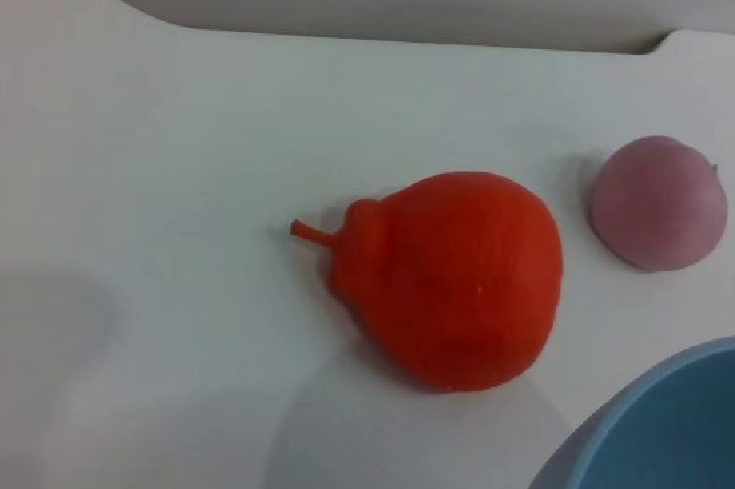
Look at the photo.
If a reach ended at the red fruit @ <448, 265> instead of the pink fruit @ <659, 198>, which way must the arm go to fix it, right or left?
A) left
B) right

B)

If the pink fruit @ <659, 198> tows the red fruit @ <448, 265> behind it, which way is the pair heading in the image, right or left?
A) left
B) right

B)

